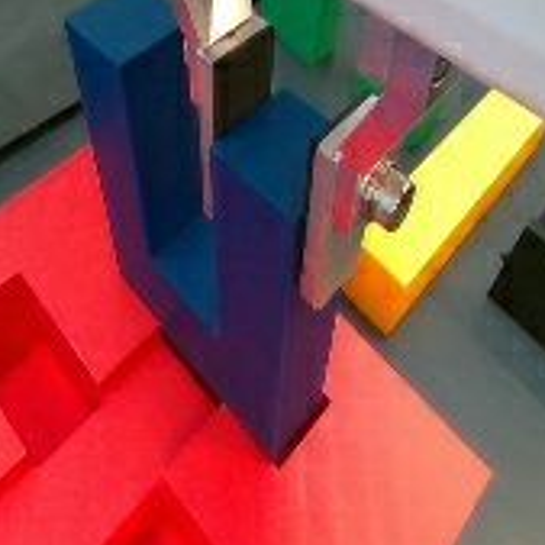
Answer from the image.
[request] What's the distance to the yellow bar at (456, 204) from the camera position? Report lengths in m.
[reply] 0.308 metres
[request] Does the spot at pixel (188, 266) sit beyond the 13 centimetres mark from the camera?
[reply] yes
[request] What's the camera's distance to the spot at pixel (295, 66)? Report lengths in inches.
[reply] 16.6 inches
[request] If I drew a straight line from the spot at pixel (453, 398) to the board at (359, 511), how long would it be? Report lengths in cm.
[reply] 11.7 centimetres
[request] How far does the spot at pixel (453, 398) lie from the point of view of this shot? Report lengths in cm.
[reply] 28.6 centimetres
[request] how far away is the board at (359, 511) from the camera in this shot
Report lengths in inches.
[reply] 7.6 inches
